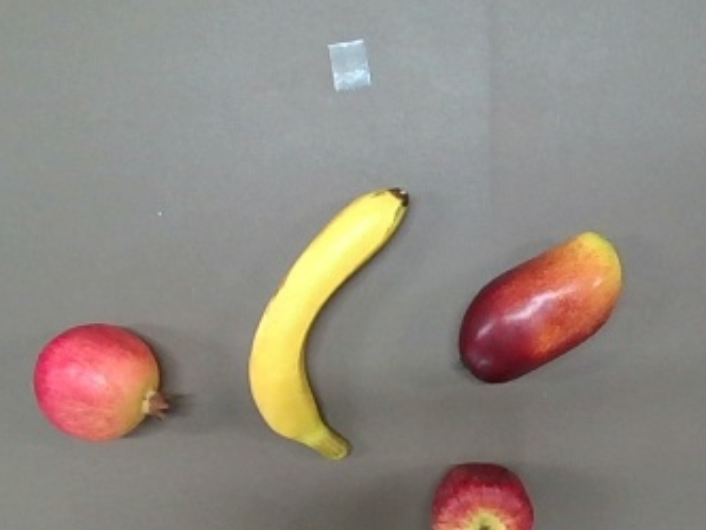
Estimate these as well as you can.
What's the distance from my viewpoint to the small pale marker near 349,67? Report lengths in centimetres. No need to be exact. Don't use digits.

fifty-six centimetres

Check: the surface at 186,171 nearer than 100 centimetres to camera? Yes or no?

yes

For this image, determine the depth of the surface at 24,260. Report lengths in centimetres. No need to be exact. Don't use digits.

fifty-nine centimetres

